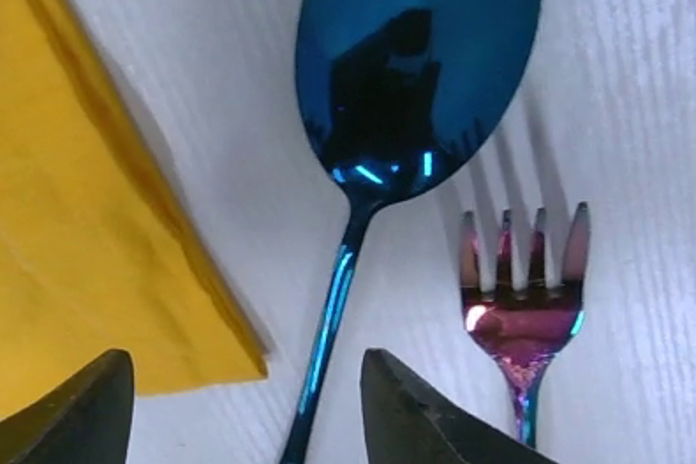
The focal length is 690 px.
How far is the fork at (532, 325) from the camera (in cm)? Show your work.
Real span ≈ 2.5 cm
Endpoints: (466, 325), (580, 325)
Apparent span = 580 − 466 = 114 px
Depth = focal length × real span ÷ apparent span = 690 × 2.5 ÷ 114 = 15.1 cm
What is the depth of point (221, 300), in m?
0.175
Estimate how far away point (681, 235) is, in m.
0.140
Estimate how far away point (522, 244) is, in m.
0.148
